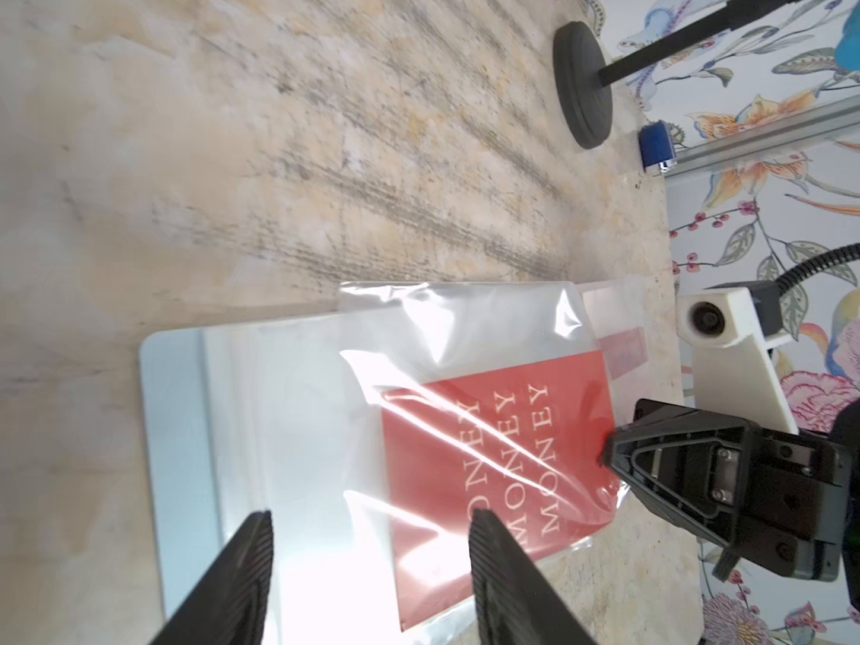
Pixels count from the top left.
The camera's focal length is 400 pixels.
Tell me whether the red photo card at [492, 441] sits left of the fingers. no
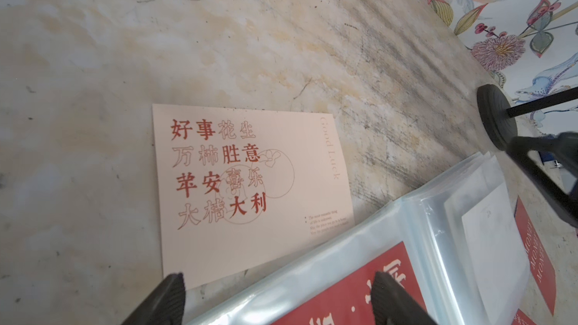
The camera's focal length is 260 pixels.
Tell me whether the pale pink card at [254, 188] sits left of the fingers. yes
